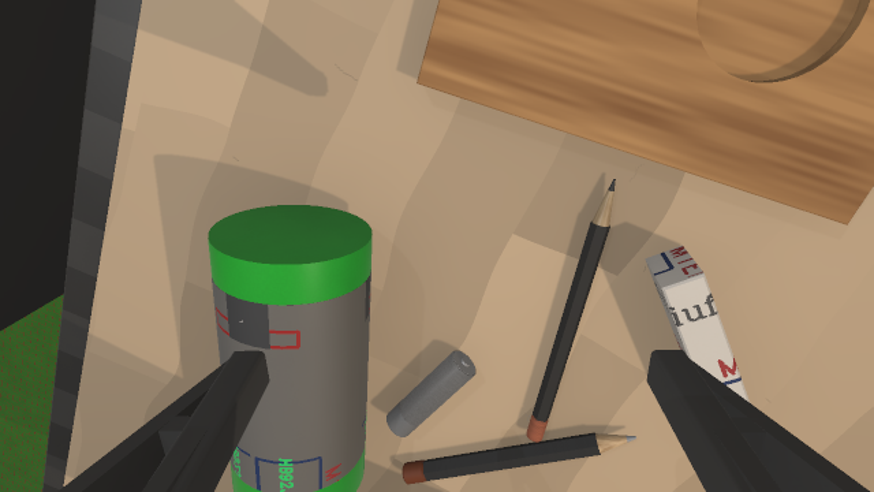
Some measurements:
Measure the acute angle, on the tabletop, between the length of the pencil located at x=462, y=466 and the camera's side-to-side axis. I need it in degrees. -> ~19 deg
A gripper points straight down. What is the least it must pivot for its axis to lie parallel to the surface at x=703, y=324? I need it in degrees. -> ~90 deg
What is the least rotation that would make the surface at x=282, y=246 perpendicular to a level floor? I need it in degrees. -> ~0 deg
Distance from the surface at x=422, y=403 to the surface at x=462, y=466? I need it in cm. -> ~4.4 centimeters
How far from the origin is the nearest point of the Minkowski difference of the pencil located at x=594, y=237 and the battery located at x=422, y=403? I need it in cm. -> ~3.0 centimeters
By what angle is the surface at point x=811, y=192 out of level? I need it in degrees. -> ~0 deg
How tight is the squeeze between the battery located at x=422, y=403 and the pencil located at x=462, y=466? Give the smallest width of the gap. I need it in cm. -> ~2.1 centimeters
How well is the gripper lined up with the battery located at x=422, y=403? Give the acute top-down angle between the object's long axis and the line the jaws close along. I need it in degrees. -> ~50 deg
